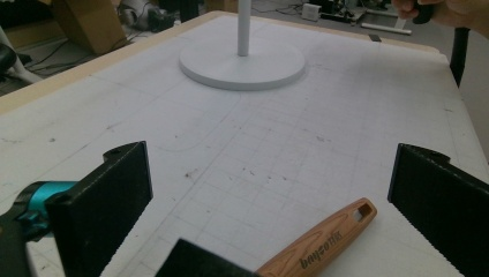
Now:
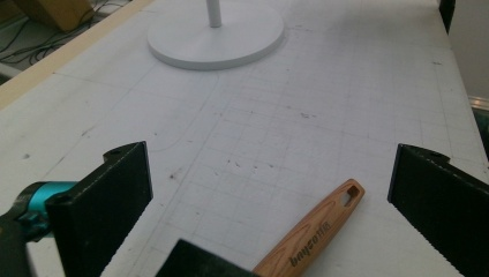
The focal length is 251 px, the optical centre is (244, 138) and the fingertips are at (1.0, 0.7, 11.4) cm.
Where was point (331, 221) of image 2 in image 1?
[343, 231]
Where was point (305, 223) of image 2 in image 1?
[316, 230]
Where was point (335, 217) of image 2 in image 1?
[347, 229]
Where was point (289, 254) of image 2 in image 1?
[299, 256]
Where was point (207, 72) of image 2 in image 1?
[230, 91]
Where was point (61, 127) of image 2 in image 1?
[89, 120]
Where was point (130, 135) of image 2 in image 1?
[152, 134]
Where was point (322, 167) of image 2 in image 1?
[335, 186]
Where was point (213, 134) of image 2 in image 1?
[231, 144]
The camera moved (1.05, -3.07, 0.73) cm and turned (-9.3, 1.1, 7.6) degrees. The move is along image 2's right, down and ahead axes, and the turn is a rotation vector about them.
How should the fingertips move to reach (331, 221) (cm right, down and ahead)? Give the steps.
In image 1: (343, 231)
Lens distortion: small
Corrected for the turn = (343, 231) rotated by (9.3, -1.1, -7.6) degrees = (342, 174)
Parallax in y = 174 − 221 = -47 px
Pixels from centre = 174 − 138 = 36 px
Depth = (focal length × move down − pixels from centre × move ahead) / parallax = (251 × (-3.07) − 36 × 0.73) / (-47) = (-770.57 − 26.28) / (-47) = -796.85 / (-47) = 17.0 cm
Right of the camera = (x − centre x) × depth / focal length = (331 − 244) × 17.0 / 251 = 5.9 cm
Down from the camera = (y − centre y) × depth / focal length = (221 − 138) × 17.0 / 251 = 5.6 cm
From the fingertips = (right, down, depth) − fingertips = (5.9, 5.6, 17.0) − (1.0, 0.7, 11.4) = (4.9, 4.9, 5.6) cm
Would closing now pinch that exact spot? no
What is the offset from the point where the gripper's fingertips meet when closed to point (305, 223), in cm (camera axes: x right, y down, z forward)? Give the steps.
In image 1: (316, 230)
Lens distortion: small
Corrected for the turn = (316, 230) rotated by (9.3, -1.1, -7.6) degrees = (316, 176)
Parallax in y = 176 − 223 = -47 px
Pixels from centre = 176 − 138 = 38 px
Depth = (focal length × move down − pixels from centre × move ahead) / parallax = (251 × (-3.07) − 38 × 0.73) / (-47) = (-770.57 − 27.74) / (-47) = -798.31 / (-47) = 17.0 cm
Right of the camera = (x − centre x) × depth / focal length = (305 − 244) × 17.0 / 251 = 4.1 cm
Down from the camera = (y − centre y) × depth / focal length = (223 − 138) × 17.0 / 251 = 5.8 cm
From the fingertips = (right, down, depth) − fingertips = (4.1, 5.8, 17.0) − (1.0, 0.7, 11.4) = (3.1, 5.1, 5.6) cm
Would closing now pinch that exact spot? no
